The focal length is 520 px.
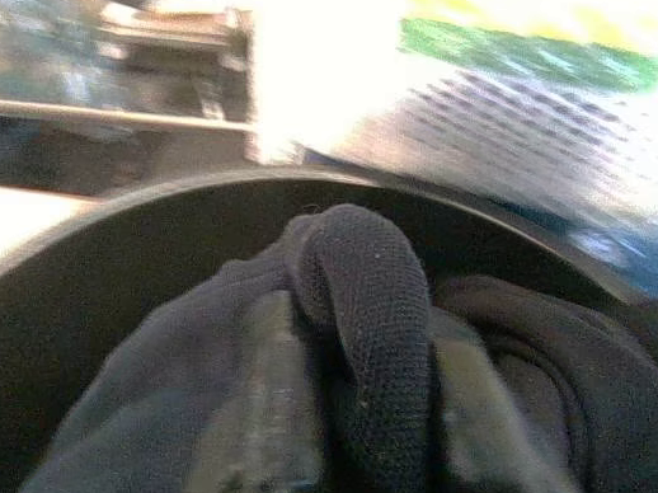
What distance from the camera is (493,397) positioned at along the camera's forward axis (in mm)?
63

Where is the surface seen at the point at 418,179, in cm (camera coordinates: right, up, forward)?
(4.2, 3.1, 24.8)

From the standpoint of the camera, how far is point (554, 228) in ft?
0.810

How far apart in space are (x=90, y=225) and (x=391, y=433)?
161mm

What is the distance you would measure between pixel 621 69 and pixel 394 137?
0.291 ft

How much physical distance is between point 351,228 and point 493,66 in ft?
0.462

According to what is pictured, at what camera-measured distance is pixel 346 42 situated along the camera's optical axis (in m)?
0.202

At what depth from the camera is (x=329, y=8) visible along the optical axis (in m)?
0.192

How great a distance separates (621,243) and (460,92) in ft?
0.358

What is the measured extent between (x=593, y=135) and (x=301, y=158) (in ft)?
0.427

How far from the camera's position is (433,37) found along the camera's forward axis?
189mm

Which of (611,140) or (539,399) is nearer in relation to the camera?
(539,399)

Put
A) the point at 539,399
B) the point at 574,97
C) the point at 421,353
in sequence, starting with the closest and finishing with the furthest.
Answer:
the point at 421,353 < the point at 539,399 < the point at 574,97

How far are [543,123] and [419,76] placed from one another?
0.051 metres

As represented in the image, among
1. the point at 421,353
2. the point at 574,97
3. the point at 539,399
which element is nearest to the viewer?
the point at 421,353

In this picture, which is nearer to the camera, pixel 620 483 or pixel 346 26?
pixel 620 483

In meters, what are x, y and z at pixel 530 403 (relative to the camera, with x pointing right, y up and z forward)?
(0.035, -0.028, 0.091)

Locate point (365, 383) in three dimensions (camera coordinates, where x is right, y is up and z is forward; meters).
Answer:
(0.004, -0.017, 0.065)

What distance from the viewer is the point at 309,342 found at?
0.073 m

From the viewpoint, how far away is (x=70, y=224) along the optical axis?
0.184 meters

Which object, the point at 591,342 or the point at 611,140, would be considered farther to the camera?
the point at 611,140

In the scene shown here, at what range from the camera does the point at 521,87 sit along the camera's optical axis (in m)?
0.196

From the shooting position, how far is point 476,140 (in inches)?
8.71
